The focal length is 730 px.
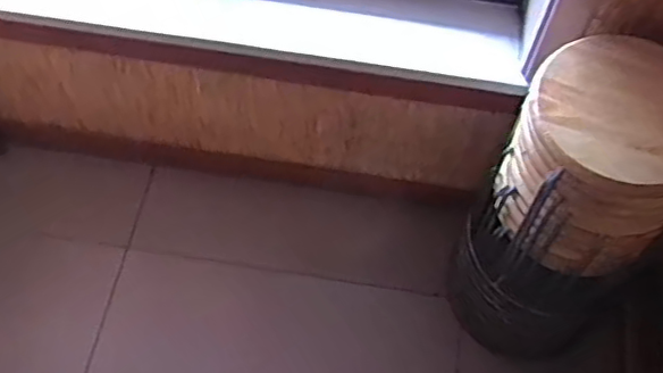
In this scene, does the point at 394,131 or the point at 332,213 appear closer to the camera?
the point at 394,131

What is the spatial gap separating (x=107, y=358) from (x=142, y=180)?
16.75 inches

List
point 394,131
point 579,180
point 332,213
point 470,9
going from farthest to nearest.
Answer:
point 332,213
point 394,131
point 470,9
point 579,180

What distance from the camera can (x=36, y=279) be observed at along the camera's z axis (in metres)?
1.644

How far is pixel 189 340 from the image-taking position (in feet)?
5.608

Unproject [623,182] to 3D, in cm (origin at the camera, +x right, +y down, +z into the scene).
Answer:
(40.6, -0.6, 100.6)

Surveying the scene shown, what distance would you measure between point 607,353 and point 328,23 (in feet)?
3.040

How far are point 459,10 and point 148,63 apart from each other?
0.638 m

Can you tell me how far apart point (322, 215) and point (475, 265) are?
0.431m

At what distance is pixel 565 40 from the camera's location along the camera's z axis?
4.047 feet

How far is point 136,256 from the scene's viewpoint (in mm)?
1708

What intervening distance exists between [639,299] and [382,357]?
57.0cm

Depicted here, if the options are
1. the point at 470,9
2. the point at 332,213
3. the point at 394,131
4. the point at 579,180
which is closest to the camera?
the point at 579,180

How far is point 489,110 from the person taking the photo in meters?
1.418

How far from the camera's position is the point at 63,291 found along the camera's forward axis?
1.657 metres

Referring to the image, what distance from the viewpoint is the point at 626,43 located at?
3.757 ft

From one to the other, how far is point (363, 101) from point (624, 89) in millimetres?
561

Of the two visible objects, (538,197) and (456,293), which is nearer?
(538,197)

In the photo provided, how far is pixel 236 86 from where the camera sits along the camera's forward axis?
1.522 meters

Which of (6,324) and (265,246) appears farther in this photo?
(265,246)

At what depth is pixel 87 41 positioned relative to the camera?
147.7 cm

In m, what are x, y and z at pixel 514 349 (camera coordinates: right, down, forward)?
(0.404, 0.359, 1.595)

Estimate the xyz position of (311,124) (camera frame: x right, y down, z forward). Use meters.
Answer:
(-0.044, -0.138, 1.621)
